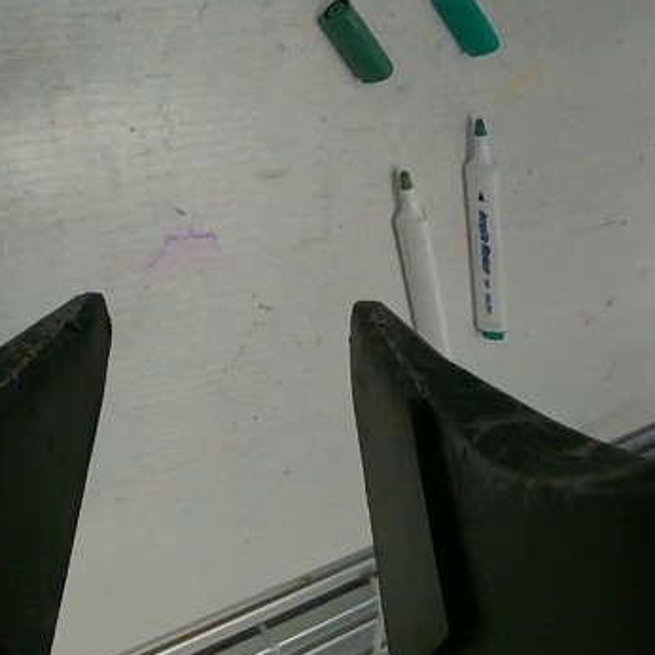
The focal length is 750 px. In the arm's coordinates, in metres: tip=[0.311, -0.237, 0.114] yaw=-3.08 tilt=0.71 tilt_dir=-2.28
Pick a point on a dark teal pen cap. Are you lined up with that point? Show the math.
Dark teal pen cap: pixel (453, 2)
Spot straight below the gripper: (72, 179)
Offset right in the picture: about 0.140 m
Offset up in the picture: about 0.046 m
Picture right, in the arm's axes = (cos(yaw), sin(yaw)) = (cos(-3.08), sin(-3.08)) = (-0.998, -0.062)
Picture up, in the arm's axes = (-sin(yaw), cos(yaw)) = (0.062, -0.998)
Move = offset right * picture right + offset up * picture up = 0.140 * (-0.998, -0.062) + 0.046 * (0.062, -0.998) = (-0.137, -0.055) m
New position = tip + move = (0.311, -0.237) + (-0.137, -0.055) = (0.174, -0.292) m
Length of the move = sqrt((-0.137)^2 + (-0.055)^2) = 0.148 m
Lined up (within 0.02 m)? 0.148 >= 0.02, so no
